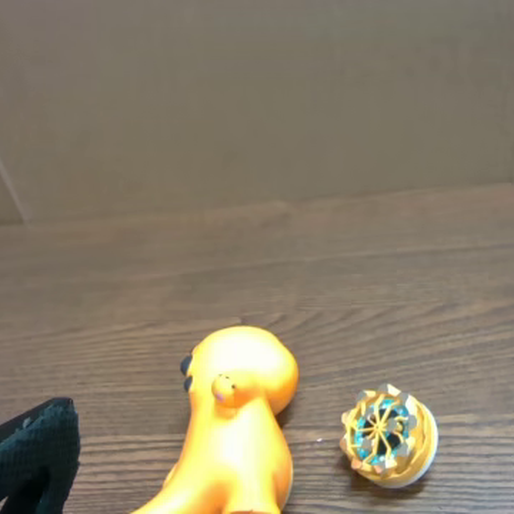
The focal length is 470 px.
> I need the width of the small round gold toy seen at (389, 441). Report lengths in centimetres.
5.1 cm.
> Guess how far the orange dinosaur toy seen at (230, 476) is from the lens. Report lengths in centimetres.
20.2 cm.
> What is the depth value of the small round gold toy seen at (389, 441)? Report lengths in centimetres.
24.5 cm.
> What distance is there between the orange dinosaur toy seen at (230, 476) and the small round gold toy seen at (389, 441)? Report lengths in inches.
3.5 in.
